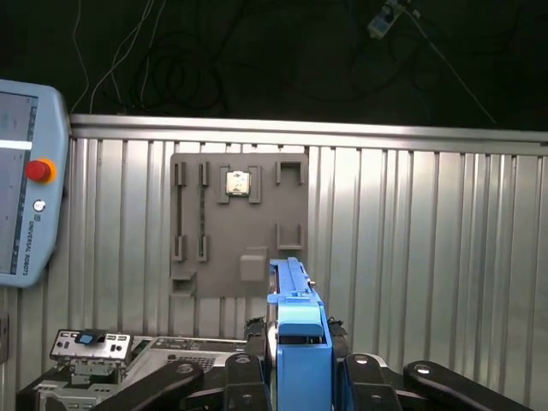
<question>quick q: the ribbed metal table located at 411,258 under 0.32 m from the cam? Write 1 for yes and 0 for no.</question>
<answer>0</answer>
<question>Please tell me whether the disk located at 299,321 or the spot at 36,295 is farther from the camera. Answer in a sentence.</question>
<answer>When the disk located at 299,321 and the spot at 36,295 are compared by camera distance, the farther is the spot at 36,295.</answer>
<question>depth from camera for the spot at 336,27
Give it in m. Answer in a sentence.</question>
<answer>In this image, the depth of the spot at 336,27 is roughly 1.30 m.</answer>
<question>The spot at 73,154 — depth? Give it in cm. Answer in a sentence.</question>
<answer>The spot at 73,154 lies at roughly 52 cm from the camera.</answer>
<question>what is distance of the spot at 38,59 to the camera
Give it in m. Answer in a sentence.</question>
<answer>The camera is separated from the spot at 38,59 by 1.35 m.</answer>
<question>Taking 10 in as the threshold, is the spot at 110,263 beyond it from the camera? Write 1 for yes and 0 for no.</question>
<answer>1</answer>
